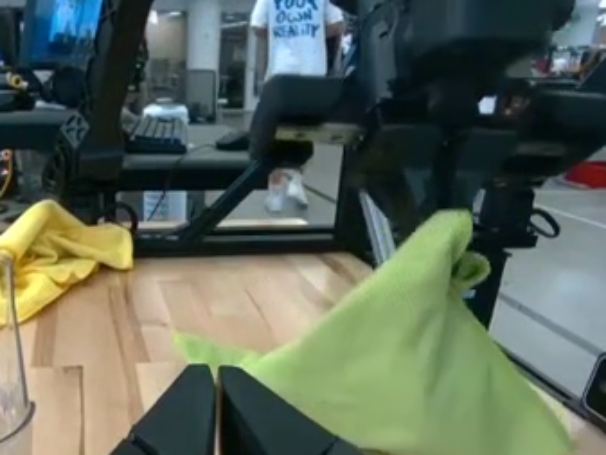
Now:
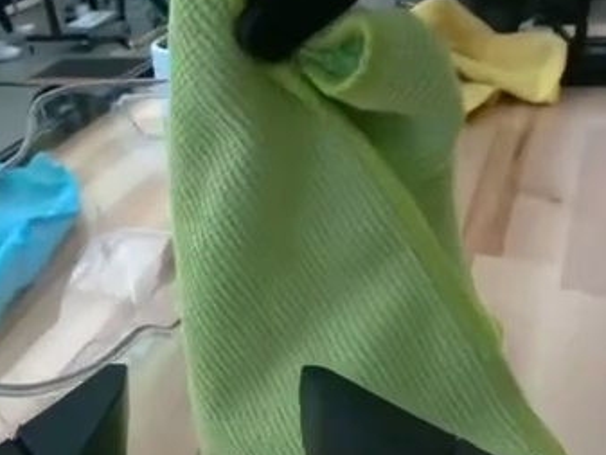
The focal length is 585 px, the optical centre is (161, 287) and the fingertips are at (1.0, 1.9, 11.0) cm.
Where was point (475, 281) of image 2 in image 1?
[140, 379]
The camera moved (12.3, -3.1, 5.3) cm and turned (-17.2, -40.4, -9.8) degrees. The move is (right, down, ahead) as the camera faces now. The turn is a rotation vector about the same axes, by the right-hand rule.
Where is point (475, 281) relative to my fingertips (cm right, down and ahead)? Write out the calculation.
Match in image 1: (140, 379)
Lens distortion: small
With the camera's turn undone = (140, 379) rotated by (17.2, 40.4, 9.8) degrees = (620, 233)
Parallax in x = 620 - 475 = 145 px
Pixels from centre = 620 - 161 = 459 px
Depth = (focal length × move right - pixels from centre × move ahead) / parallax = (585 × 12.3 - 459 × 5.3) / 145 = (7195.5 - 2432.7) / 145 = 4762.8 / 145 = 32.8 cm
Right of the camera ≈ 17.7 cm
Down from the camera ≈ -0.4 cm
From the fingertips = (right, down, depth) - fingertips = (17.7, -0.4, 32.8) - (1.0, 1.9, 11.0) = (16.7, -2.3, 21.8) cm
Is that point where the fingertips would close? no
